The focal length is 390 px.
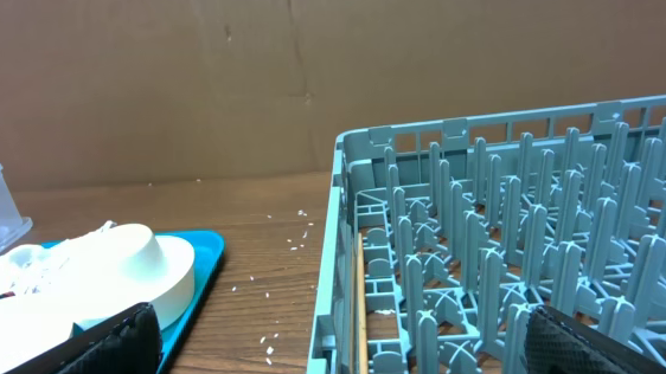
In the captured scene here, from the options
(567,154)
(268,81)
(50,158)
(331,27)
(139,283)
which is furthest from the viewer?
(50,158)

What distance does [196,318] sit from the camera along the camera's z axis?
14.50 inches

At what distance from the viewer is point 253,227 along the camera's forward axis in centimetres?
51.0

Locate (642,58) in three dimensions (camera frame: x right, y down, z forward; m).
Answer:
(0.414, -0.172, 0.498)

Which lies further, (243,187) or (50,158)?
(50,158)

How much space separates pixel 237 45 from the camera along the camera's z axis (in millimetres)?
573

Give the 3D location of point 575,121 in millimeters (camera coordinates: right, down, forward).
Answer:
(315, -85, 488)

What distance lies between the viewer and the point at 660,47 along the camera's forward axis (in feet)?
1.603

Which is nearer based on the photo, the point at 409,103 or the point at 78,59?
the point at 409,103

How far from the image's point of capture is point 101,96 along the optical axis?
2.133 ft

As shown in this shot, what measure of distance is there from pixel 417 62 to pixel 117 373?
0.541m

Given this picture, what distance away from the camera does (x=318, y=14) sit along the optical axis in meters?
0.537

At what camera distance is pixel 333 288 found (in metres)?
0.225

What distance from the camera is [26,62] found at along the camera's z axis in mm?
645

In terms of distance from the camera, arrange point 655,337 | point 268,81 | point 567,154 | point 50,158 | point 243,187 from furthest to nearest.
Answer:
1. point 50,158
2. point 243,187
3. point 268,81
4. point 567,154
5. point 655,337

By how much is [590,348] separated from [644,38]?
0.594 m

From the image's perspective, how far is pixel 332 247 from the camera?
256mm

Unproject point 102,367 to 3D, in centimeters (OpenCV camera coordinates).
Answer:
(-4.4, 3.5, 7.5)

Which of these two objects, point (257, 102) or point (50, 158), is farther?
point (50, 158)

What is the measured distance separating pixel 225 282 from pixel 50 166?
55.3cm

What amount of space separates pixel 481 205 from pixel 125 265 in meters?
0.394

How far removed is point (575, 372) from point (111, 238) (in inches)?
14.47

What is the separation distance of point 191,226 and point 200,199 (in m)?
0.086
